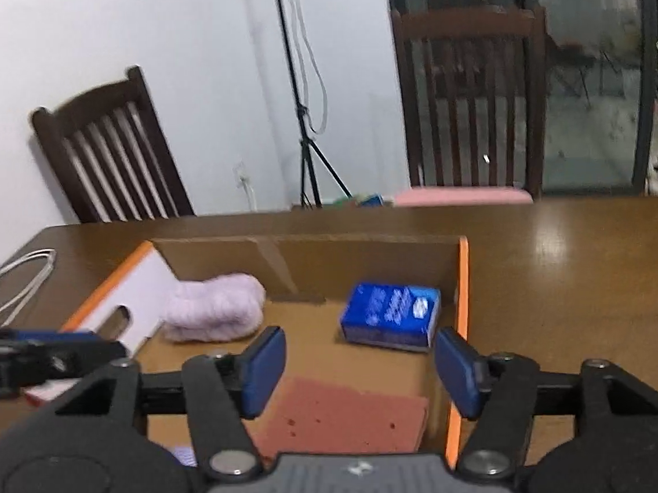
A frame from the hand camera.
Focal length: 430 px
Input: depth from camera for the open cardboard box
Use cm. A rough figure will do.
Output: 29
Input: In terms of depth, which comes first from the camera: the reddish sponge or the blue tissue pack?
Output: reddish sponge
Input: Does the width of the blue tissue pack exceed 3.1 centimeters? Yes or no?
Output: Yes
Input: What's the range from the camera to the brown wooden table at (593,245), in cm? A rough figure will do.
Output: 41
